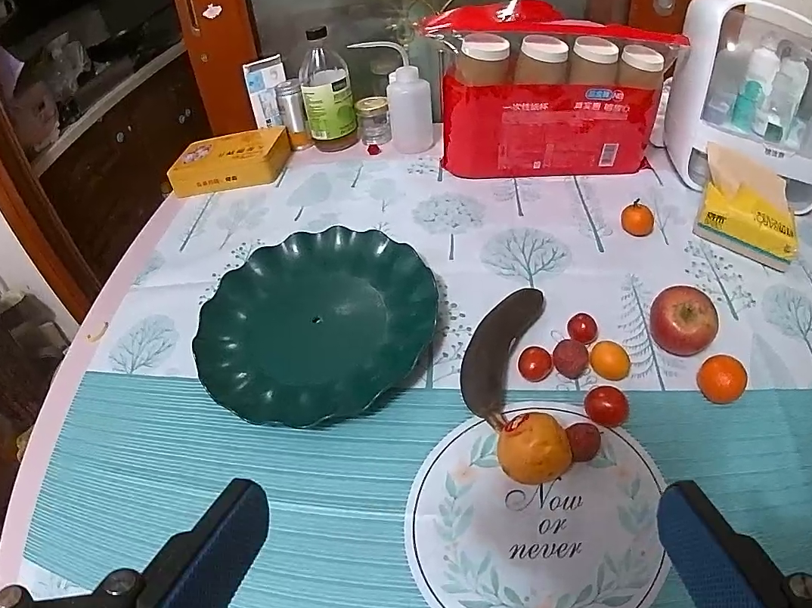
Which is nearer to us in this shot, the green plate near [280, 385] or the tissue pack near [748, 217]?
The nearer one is the green plate.
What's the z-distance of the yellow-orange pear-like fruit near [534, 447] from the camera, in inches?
Depth: 12.2 in.
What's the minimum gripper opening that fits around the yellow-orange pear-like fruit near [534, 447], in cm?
That'd be about 5.2 cm.
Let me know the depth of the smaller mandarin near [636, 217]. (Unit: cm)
49.8 cm, roughly.
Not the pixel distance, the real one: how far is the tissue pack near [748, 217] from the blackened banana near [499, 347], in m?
Roughly 0.361 m in a straight line.
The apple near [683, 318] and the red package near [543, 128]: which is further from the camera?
It would be the red package.
